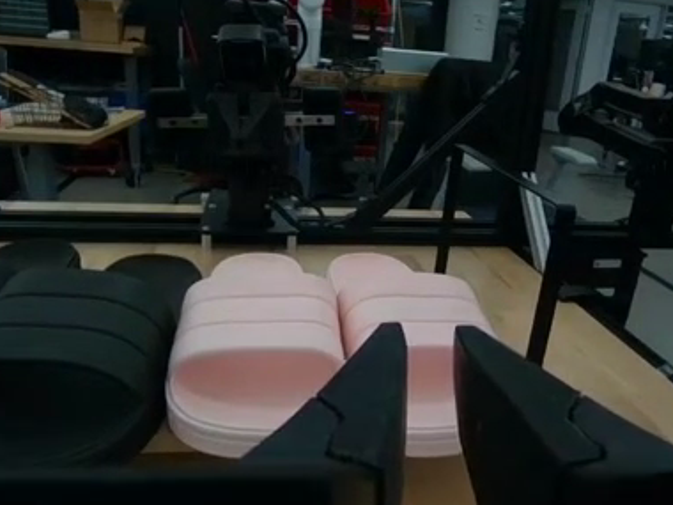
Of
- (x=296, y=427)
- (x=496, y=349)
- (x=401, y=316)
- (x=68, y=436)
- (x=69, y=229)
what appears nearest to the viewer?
(x=296, y=427)

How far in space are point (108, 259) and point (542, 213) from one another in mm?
540

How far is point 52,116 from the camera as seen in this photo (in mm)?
1988

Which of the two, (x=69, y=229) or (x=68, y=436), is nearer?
(x=68, y=436)

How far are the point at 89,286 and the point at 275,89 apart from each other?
32.7 cm

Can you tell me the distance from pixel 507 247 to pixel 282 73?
15.90 inches

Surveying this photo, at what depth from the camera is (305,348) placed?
32.1 centimetres

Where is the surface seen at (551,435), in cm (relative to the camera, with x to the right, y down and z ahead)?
(2.4, 2.1, 6.3)

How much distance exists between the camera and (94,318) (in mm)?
321

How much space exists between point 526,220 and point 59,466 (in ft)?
2.070

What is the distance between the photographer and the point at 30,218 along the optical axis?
0.769 m

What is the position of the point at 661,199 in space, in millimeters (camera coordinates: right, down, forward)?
(472, -77, 796)

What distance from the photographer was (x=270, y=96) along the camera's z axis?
1.923ft

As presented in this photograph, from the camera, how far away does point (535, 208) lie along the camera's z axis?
0.737 m

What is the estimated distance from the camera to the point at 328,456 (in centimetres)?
6.0

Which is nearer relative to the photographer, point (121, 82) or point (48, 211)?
point (48, 211)

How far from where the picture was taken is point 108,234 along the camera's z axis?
2.470ft

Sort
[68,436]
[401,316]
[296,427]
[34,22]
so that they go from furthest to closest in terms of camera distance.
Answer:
[34,22]
[401,316]
[68,436]
[296,427]

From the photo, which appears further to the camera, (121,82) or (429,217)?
(121,82)

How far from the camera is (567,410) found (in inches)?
2.71

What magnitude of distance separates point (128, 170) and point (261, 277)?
3.442 meters

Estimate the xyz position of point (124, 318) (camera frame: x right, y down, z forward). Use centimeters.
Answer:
(-11.7, 3.7, 32.7)

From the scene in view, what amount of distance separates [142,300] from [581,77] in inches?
192.88
